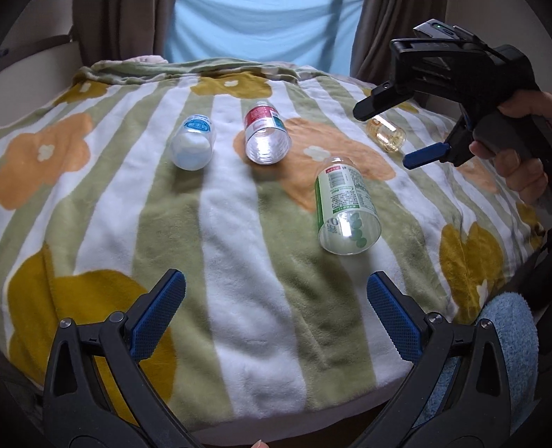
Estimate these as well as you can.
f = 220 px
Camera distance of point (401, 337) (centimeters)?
Somewhere near 7.0 cm.
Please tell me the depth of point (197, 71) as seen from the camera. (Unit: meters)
Maybe 0.572 m.
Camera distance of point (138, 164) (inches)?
About 10.5 in from the camera.
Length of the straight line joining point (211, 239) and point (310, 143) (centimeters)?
That's roughly 26.8 cm.
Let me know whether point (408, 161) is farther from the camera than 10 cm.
Yes.
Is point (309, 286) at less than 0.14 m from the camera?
No.
